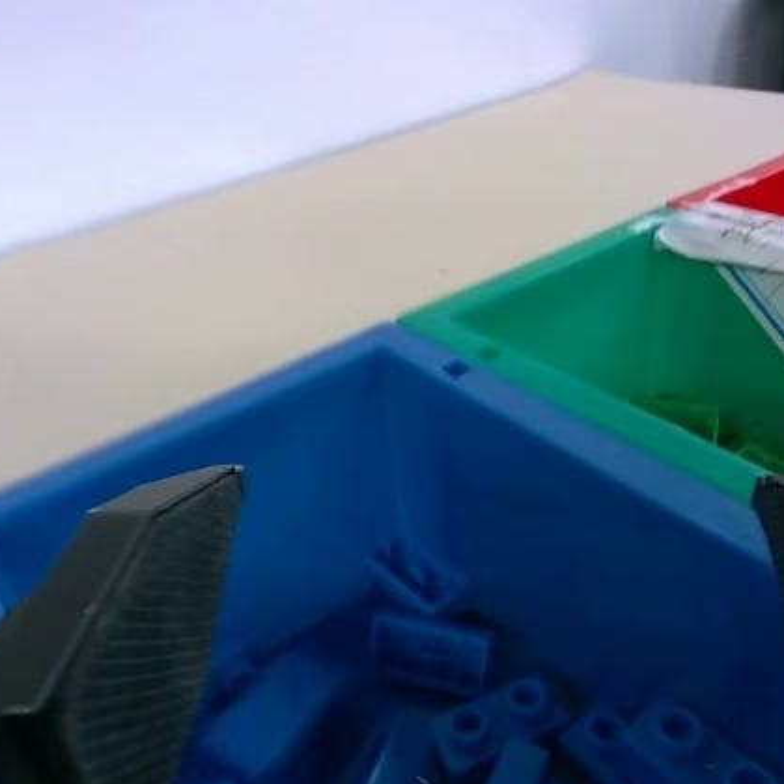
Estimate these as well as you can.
the blue block at pixel <435, 654> grip opening	18 mm.
the blue bin at pixel <394, 462> to the blue block at pixel <435, 654> dist	53 mm.
the blue block at pixel <435, 654> len	32 mm.
